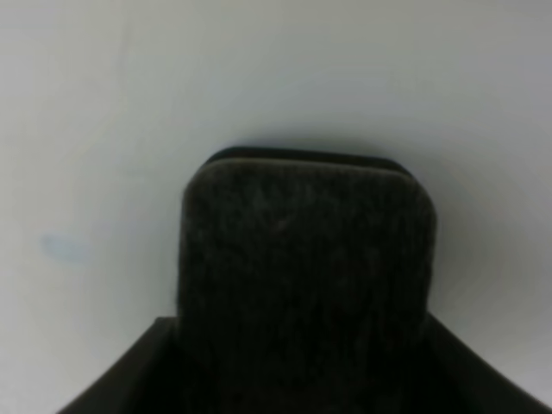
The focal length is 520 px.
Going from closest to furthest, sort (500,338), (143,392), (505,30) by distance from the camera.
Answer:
(143,392) → (505,30) → (500,338)

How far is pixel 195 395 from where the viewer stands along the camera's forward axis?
11.1cm

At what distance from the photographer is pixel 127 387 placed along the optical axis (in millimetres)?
92

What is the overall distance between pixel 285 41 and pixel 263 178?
36 mm

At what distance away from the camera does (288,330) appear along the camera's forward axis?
109mm

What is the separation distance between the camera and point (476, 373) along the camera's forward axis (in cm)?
9.2

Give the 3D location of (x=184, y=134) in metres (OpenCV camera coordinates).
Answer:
(-0.023, -0.018, 0.130)

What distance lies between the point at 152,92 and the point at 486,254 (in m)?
0.094

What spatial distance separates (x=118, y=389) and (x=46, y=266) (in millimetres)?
64

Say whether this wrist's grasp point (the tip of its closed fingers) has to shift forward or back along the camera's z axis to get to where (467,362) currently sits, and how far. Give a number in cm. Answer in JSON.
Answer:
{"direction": "back", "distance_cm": 2.5}

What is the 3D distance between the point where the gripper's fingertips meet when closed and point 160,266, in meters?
0.042

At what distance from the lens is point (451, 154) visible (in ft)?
0.426

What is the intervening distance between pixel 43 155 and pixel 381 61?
0.281 ft

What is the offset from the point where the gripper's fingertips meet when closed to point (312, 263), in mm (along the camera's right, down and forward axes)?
(5, -18, -12)

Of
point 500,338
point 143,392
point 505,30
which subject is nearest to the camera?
point 143,392

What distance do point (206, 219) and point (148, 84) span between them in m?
0.040

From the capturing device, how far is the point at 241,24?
12.2 centimetres

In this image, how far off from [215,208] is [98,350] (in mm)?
68

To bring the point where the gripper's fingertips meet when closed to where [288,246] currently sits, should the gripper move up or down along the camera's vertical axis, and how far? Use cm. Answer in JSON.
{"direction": "up", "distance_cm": 2.2}

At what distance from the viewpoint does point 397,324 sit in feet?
0.363

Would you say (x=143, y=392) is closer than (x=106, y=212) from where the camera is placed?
Yes

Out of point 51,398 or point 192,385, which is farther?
point 51,398

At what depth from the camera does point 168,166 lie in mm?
132

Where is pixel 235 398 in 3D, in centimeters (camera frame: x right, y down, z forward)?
(-0.9, 4.0, 11.1)

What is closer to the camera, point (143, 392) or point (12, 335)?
point (143, 392)

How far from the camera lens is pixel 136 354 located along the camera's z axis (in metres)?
0.100

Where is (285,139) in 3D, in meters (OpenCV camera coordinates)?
(0.002, -0.017, 0.130)
